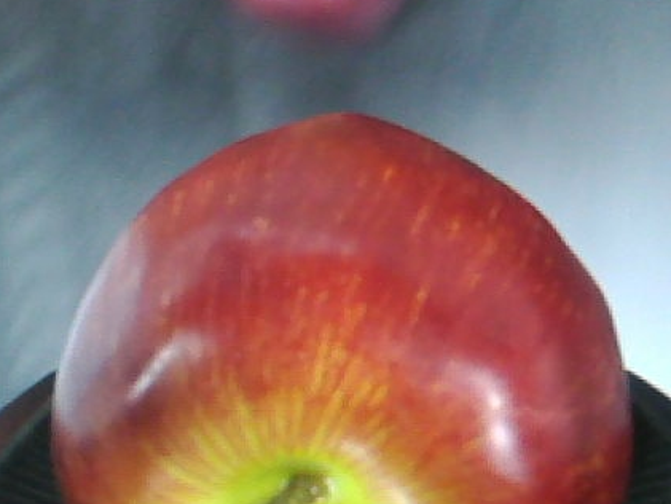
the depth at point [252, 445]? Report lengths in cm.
8.9 cm

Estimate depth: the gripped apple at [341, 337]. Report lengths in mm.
86 mm

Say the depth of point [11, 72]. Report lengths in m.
0.368 m

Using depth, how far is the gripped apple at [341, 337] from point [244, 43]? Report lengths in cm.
28.0 cm

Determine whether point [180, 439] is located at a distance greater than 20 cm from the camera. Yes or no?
no

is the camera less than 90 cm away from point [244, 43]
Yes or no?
yes

